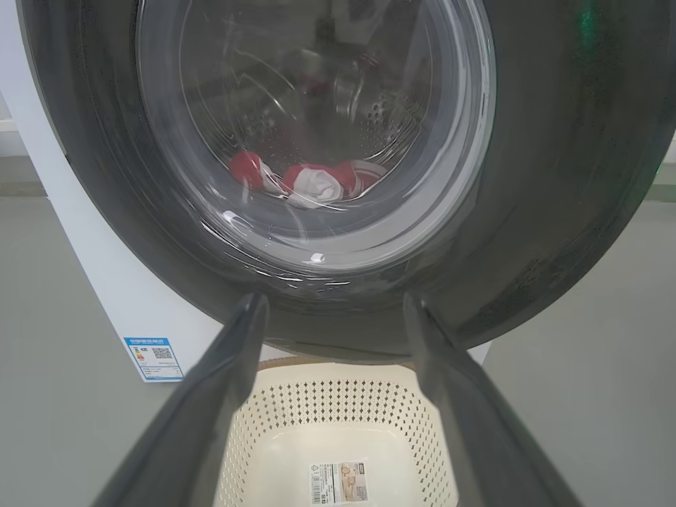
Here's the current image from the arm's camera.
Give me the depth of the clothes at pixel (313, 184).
17.9 inches
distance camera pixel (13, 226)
39.6 inches
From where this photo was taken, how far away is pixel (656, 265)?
34.9 inches
